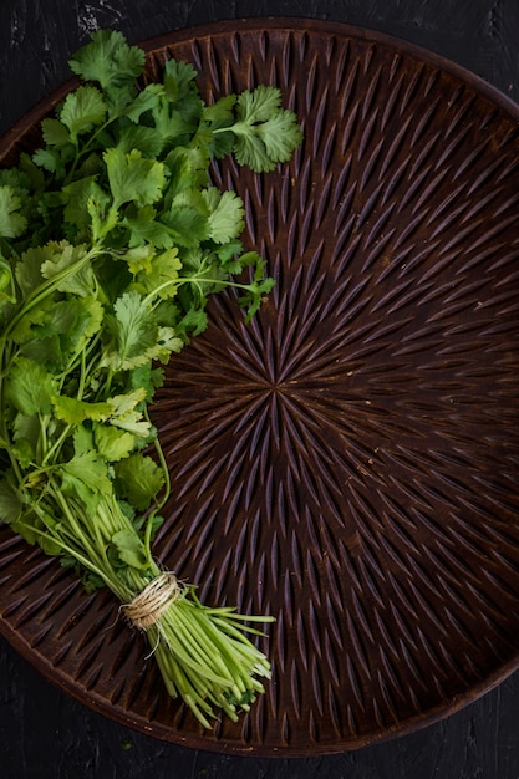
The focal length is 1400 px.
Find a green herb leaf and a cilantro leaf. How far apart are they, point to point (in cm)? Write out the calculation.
Green herb leaf: pixel (138, 479), depth ≈ 63.8 cm
Cilantro leaf: pixel (108, 60), depth ≈ 62.4 cm
Gap across the image ≈ 18.8 cm
Depth gap = 63.8 − 62.4 = 1.4 cm
Straight-line distance = √(gap across the image² + depth gap²) = √(18.8² + 1.4²) = 18.9 cm
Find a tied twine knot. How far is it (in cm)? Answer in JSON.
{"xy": [153, 601], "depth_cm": 64.0}
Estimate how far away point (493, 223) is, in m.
0.662
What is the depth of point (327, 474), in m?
0.668
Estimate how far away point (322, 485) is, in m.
0.668
